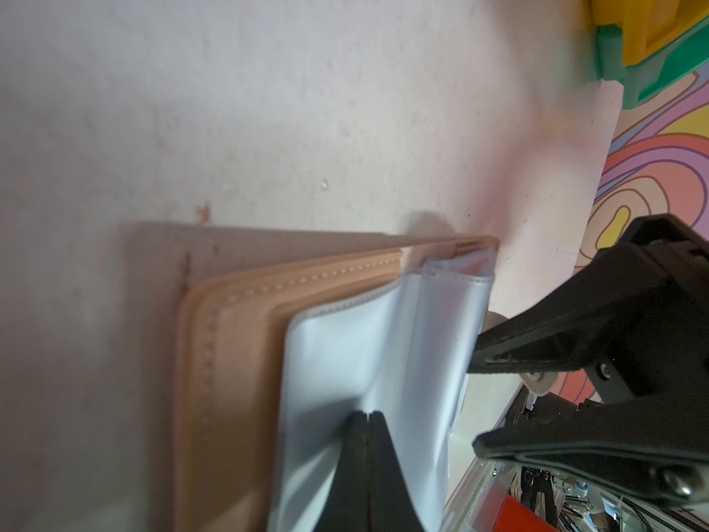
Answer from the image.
**Question:** Could you figure out which of the surface at x=615, y=445 and the bench at x=168, y=115 is farther away?
A) the bench at x=168, y=115
B) the surface at x=615, y=445
**Answer:** B)

**Question:** Depth of the card holder at x=232, y=368 from the viewer?
A) 3 cm
B) 6 cm
C) 1 cm
**Answer:** B)

**Question:** What depth would a depth sensor at the camera report for the surface at x=659, y=415?
A) 8 cm
B) 4 cm
C) 2 cm
**Answer:** A)

**Question:** I'd like to know which is nearer the camera: the surface at x=313, y=315 or the surface at x=155, y=116.
A) the surface at x=155, y=116
B) the surface at x=313, y=315
**Answer:** A)

**Question:** How far is the surface at x=265, y=189 from me, looking through this camera?
A) 5 cm
B) 12 cm
C) 1 cm
D) 2 cm
**Answer:** A)

**Question:** Where along the depth axis is the surface at x=666, y=330, counting from the camera?
A) 11 cm
B) 7 cm
**Answer:** A)

